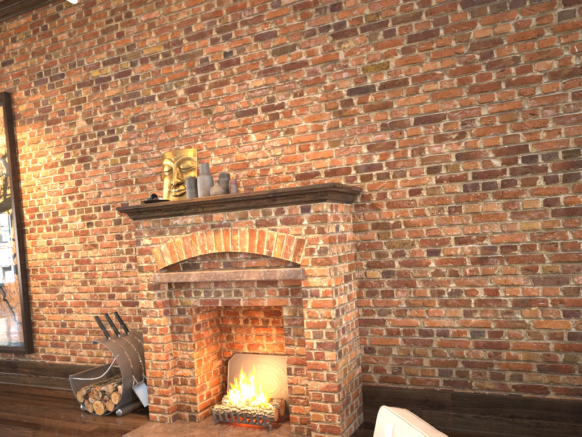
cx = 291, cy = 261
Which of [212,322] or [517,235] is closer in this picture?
[517,235]

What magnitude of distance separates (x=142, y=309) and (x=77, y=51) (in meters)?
2.91

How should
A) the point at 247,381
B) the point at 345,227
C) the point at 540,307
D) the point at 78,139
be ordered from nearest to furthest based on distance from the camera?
1. the point at 540,307
2. the point at 345,227
3. the point at 247,381
4. the point at 78,139

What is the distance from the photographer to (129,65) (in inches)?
196

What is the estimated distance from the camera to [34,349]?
5887 millimetres

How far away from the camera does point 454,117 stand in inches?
145

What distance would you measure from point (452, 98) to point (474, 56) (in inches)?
12.4

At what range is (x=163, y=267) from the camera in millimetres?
4284

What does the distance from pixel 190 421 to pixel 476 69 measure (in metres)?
3.61

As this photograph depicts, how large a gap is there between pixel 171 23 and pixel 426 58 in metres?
2.44

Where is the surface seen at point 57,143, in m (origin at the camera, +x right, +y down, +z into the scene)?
(-2.54, -1.28, 5.48)

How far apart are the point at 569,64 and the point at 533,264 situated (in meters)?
1.35

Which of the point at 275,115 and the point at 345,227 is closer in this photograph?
the point at 345,227

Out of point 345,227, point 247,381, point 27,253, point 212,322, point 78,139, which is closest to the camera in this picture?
point 345,227

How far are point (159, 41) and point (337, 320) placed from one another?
10.4ft

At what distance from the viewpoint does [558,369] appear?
11.5ft

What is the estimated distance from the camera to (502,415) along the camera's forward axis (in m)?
3.67

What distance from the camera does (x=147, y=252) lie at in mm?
4335

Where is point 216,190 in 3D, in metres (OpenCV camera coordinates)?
(-0.62, -0.59, 4.20)

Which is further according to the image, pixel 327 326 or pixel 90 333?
pixel 90 333

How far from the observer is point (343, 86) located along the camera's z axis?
404cm

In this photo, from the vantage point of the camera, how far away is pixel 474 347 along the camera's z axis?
147 inches

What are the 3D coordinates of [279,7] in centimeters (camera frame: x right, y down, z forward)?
(-9, -213, 423)
